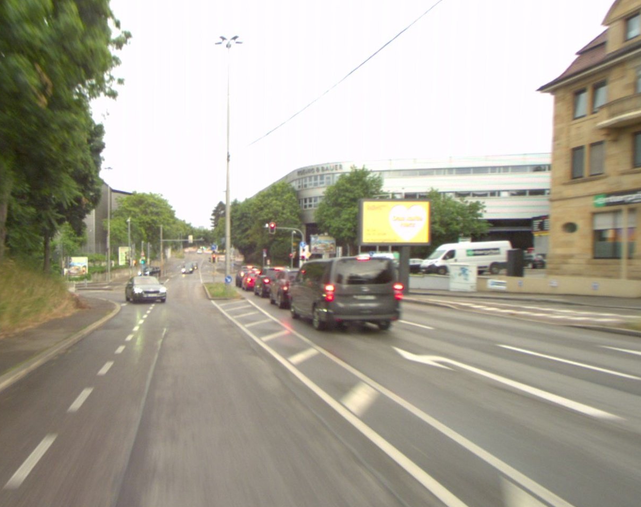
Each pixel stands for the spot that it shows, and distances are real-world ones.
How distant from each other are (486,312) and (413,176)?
64819 millimetres

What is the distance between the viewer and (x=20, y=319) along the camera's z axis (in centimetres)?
1090

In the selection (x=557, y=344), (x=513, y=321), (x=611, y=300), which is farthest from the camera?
(x=611, y=300)

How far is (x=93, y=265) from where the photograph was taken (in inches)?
2613

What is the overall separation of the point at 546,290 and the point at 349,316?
1927 cm

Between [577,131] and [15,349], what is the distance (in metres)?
31.6

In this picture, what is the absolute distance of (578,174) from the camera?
33.2 m

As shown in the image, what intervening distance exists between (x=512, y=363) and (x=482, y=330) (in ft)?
16.2

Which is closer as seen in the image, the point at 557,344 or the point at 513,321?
the point at 557,344

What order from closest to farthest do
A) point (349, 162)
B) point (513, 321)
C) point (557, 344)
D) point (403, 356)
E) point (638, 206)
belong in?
point (403, 356) → point (557, 344) → point (513, 321) → point (638, 206) → point (349, 162)

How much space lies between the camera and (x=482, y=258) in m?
42.1

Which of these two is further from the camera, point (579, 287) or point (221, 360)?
point (579, 287)

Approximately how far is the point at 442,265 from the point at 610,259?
1222cm

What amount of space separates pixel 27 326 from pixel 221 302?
46.4 feet

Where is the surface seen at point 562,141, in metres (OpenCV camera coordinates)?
(12.53, -6.16, 32.94)

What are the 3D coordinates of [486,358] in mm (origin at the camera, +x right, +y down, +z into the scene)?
(2838, 2005, 10372)

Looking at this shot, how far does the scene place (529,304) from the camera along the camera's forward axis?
83.1ft

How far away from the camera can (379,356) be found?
33.1 ft

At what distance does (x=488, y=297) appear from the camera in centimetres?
3043

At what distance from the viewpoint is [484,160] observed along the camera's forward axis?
275 feet

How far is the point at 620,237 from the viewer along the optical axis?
29.9 meters

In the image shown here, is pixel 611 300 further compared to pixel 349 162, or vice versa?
pixel 349 162

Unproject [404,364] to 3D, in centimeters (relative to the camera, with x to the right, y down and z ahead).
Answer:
(129, 198, 935)
